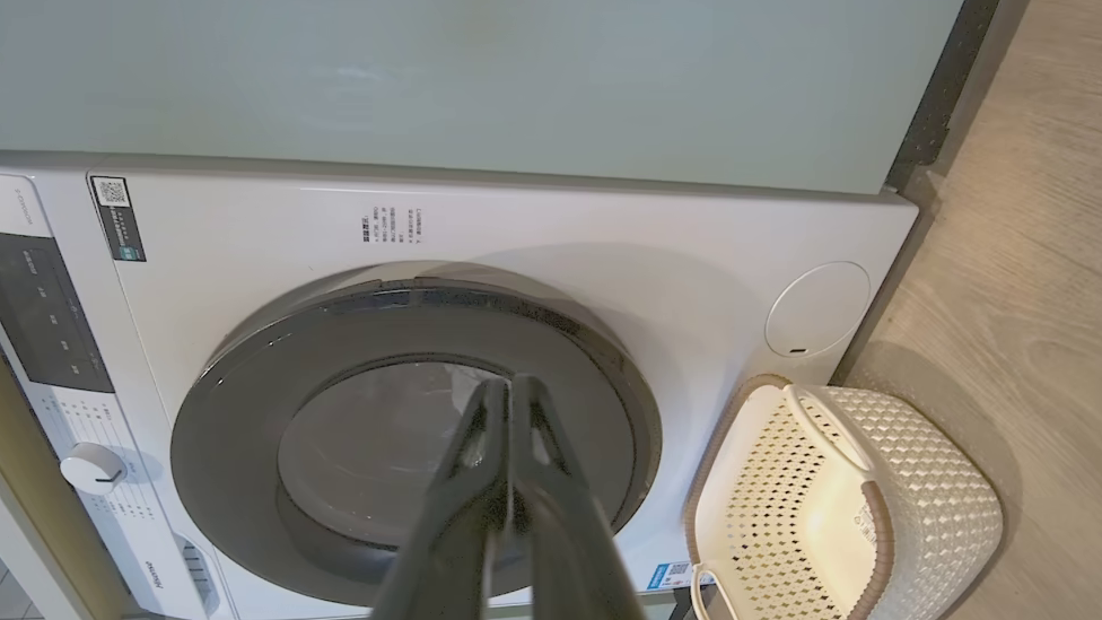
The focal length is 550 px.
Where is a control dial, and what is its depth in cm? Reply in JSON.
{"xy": [93, 469], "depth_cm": 54.4}
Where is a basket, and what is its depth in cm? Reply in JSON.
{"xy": [846, 517], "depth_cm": 59.5}
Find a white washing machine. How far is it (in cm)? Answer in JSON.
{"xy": [259, 316], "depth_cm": 44.4}
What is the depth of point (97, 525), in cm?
61.7
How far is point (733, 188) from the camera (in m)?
0.449
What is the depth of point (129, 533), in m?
0.621
